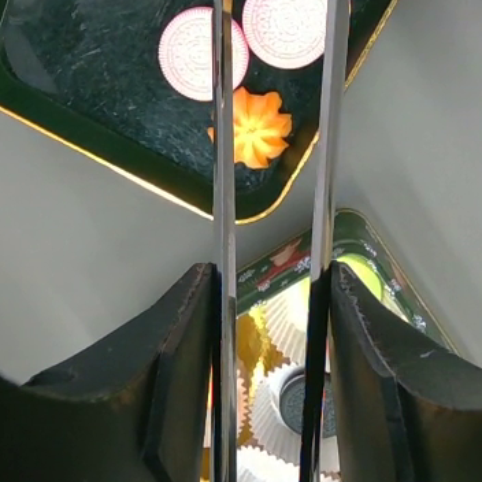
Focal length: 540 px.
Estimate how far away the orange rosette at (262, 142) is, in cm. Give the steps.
Real size ≈ 3.8 cm
Opposite edges: (262, 95), (262, 169)
Size in pixels = 169 − 95 = 74 px
Depth = focal length × real size / size in pixels = 540 × 3.8 / 74 = 27.7 cm
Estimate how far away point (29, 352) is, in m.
0.356
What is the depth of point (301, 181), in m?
0.294
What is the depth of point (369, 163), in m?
0.287
